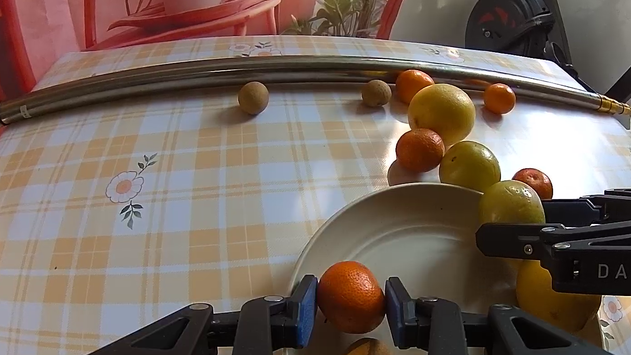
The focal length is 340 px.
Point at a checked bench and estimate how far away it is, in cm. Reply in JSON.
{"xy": [152, 187], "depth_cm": 21.5}
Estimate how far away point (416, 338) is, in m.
0.10
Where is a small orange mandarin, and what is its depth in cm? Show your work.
Position in the image: (351, 297)
Edges: (350, 260), (350, 333)
Span in the image = 333 - 260 = 73 px
Real span ≈ 3.2 cm
Distance from the camera = focal length × real span / span in the image = 340 × 3.2 / 73 = 14.9 cm
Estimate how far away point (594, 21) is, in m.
0.95
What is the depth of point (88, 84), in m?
0.25
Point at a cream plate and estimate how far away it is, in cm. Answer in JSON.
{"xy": [401, 223], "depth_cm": 21.6}
